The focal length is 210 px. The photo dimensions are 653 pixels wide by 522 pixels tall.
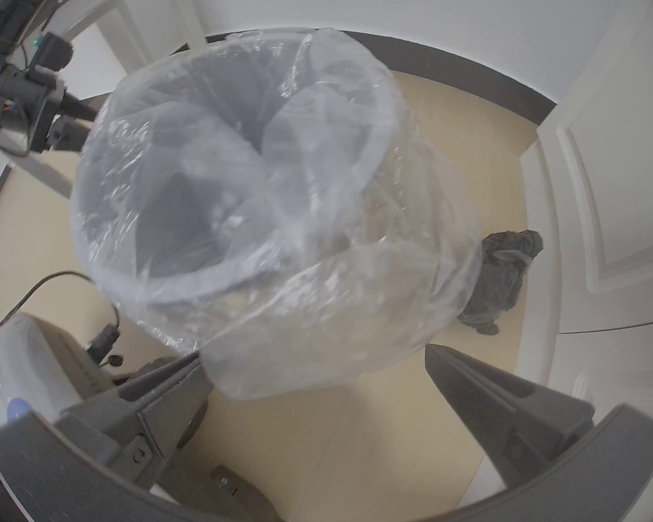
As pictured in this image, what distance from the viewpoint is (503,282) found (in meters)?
0.149

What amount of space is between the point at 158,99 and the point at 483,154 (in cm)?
55.6

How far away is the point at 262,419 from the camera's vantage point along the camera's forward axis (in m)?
0.264

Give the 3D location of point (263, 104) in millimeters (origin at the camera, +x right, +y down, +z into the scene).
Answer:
(-64, -157, 178)

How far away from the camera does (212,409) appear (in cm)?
26.8

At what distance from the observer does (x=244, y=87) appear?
0.527 ft

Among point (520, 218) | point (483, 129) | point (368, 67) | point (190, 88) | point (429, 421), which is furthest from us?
point (483, 129)

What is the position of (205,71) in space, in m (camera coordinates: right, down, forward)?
(-0.115, -0.175, 0.138)

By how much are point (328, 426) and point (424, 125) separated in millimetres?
580

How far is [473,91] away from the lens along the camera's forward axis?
407 millimetres

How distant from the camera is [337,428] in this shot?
0.258 meters

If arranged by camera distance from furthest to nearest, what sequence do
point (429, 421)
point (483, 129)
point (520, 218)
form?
1. point (483, 129)
2. point (520, 218)
3. point (429, 421)

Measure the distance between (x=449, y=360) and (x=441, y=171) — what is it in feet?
1.256

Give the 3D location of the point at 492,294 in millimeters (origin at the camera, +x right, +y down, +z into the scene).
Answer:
(146, 32, 160)

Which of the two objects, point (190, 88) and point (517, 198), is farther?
point (517, 198)

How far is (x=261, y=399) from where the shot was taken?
27.2 cm

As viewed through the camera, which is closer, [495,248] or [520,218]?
[495,248]

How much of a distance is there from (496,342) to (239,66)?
0.488m

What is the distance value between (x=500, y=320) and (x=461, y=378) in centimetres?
32.7

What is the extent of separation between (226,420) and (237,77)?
433 millimetres

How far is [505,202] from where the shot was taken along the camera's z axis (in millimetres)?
336

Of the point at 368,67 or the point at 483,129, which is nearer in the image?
the point at 368,67

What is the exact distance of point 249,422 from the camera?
0.263 m
